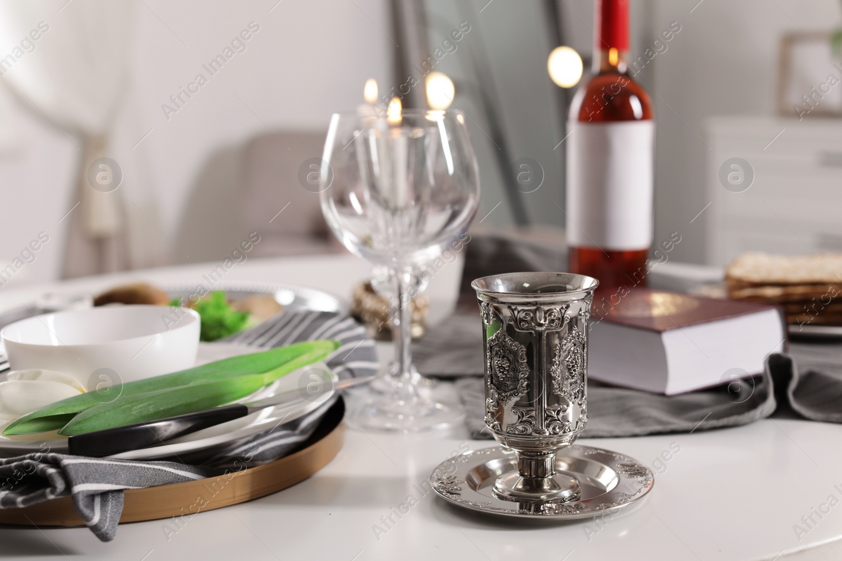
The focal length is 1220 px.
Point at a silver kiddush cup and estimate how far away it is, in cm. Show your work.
Pixel: (537, 375)
Edge pixels: (534, 273), (537, 501)
Apparent size = sqrt((537 - 534)^2 + (501 - 273)^2) = 228 px
True size ≈ 13.1 cm
Depth = focal length * true size / apparent size = 1220 * 13.1 / 228 = 70.1 cm
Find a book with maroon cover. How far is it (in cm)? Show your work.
Pixel: (680, 340)
Edge pixels: (589, 344), (785, 337)
Apparent size = sqrt((785 - 589)^2 + (344 - 337)^2) = 196 px
True size ≈ 14.4 cm
Depth = focal length * true size / apparent size = 1220 * 14.4 / 196 = 89.6 cm
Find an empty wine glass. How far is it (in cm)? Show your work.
Pixel: (400, 228)
Edge pixels: (398, 106), (405, 430)
Apparent size = sqrt((405 - 398)^2 + (430 - 106)^2) = 324 px
True size ≈ 23.4 cm
Depth = focal length * true size / apparent size = 1220 * 23.4 / 324 = 88.1 cm
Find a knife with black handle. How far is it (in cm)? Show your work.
Pixel: (186, 424)
Edge pixels: (67, 449), (376, 376)
Apparent size = sqrt((376 - 67)^2 + (449 - 376)^2) = 318 px
True size ≈ 18.5 cm
Depth = focal length * true size / apparent size = 1220 * 18.5 / 318 = 71.0 cm
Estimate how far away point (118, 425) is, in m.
0.717
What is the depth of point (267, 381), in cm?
78.3
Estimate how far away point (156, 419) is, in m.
0.724
